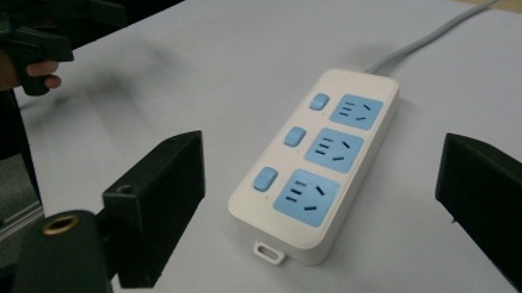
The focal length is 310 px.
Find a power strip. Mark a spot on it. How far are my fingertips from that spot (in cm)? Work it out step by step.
Where the fingertips would meet: at (314, 142), depth ≈ 11.2 cm
Power strip: at (291, 198), depth ≈ 19.7 cm
Forward = object depth − fingertip depth = 19.7 − 11.2 = 8.5 cm
Right of the fingertips ≈ -0.8 cm
Down from the fingertips ≈ 4.1 cm
Straight-line distance = √(forward² + right² + down²) = √(8.5² + (-0.8)² + 4.1²) = 9.5 cm
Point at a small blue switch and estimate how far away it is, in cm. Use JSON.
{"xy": [267, 177], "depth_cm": 21.1}
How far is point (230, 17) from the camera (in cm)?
48.5
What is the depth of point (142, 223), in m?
0.063
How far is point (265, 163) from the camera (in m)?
0.223
